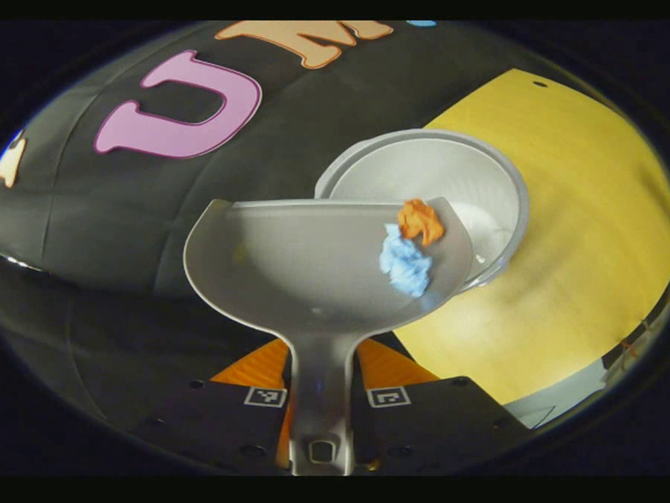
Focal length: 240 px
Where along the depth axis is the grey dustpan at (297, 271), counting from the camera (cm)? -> Its depth is about 15.6 cm.
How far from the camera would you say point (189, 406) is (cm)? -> That's 5.0 cm.
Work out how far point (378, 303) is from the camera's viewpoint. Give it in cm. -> About 14.0 cm.
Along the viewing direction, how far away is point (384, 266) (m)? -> Close to 0.153 m.
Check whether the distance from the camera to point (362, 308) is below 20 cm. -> yes
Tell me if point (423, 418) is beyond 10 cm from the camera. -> no
